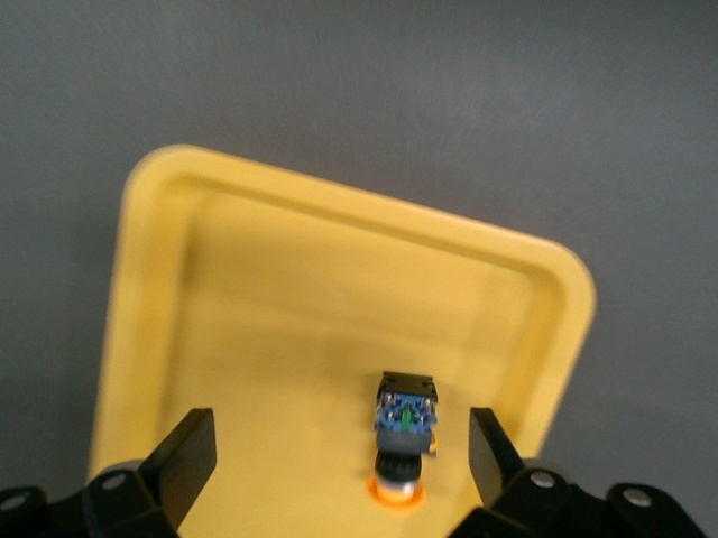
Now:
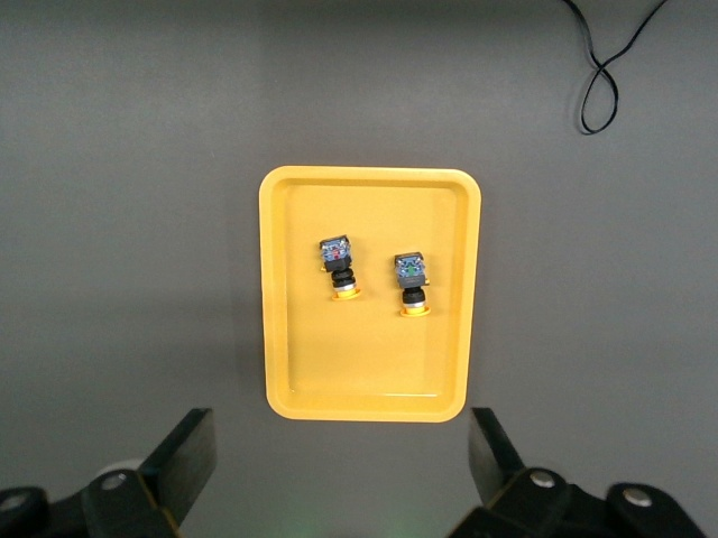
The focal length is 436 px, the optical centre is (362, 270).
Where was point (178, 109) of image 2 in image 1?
out of view
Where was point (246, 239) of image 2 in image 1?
[105, 270]
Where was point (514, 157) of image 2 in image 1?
[672, 243]
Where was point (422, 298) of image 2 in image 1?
[413, 475]
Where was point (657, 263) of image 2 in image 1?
out of view
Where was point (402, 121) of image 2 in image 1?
[463, 113]
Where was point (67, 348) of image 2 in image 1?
out of view
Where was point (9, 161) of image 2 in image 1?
out of view
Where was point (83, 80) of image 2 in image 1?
out of view
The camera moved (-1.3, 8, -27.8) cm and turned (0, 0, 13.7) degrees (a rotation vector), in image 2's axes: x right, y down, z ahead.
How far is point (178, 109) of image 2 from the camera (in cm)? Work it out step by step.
Same point in image 1: out of view, so can't triangulate
Depth by eye ≈ 52.6 cm
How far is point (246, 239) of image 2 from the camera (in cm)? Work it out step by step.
Same point in image 1: (105, 270)
Lens distortion: small
Corrected for the turn = (105, 270) rotated by (0, 0, -13.7) degrees = (112, 331)
Disparity in x = 112 − 246 = -134 px
Pixels from centre = 112 − 362 = -250 px
Depth = (focal length × move right − pixels from centre × move ahead) ÷ disparity = (436 × (-1.3) − (-250) × (-27.8)) ÷ (-134) = (-566.8 − 6950) ÷ (-134) = -7516.8 ÷ (-134) = 56.1 cm
